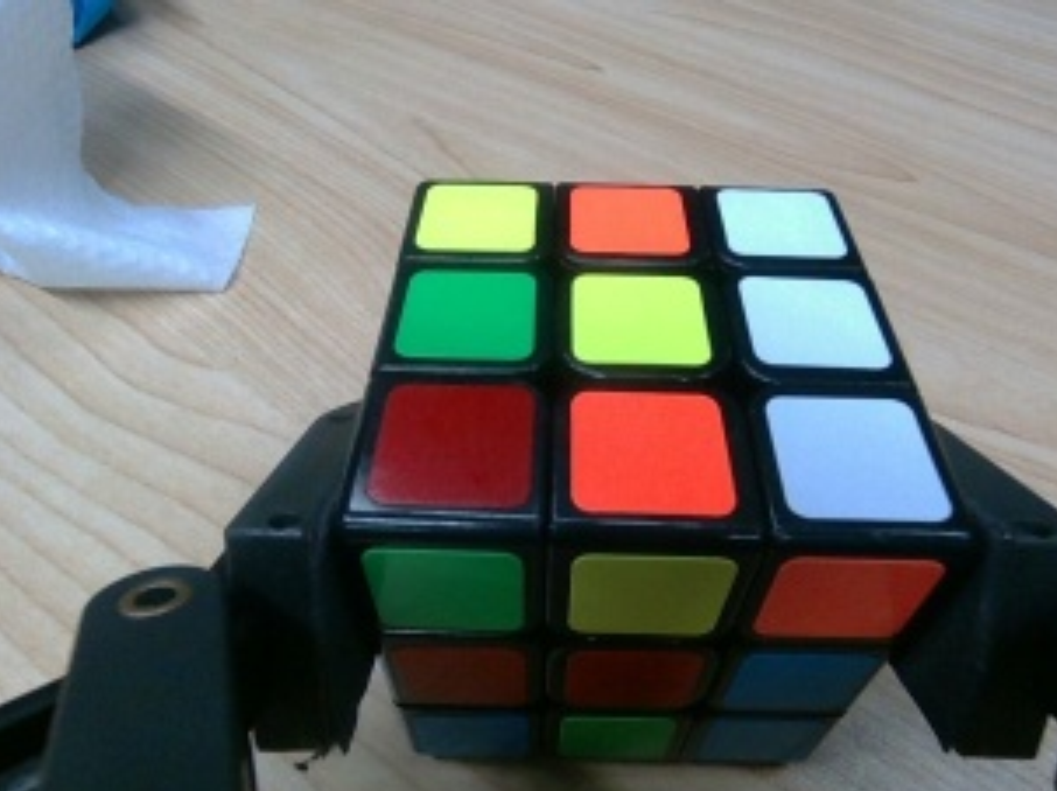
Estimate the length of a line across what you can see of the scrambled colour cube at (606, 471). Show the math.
True size ≈ 4.9 cm
Edges: (352, 467), (947, 478)
Apparent size = √((947 - 352)² + (478 - 467)²) = 595 px
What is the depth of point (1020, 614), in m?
0.063
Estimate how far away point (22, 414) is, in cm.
14.6
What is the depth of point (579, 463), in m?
0.062
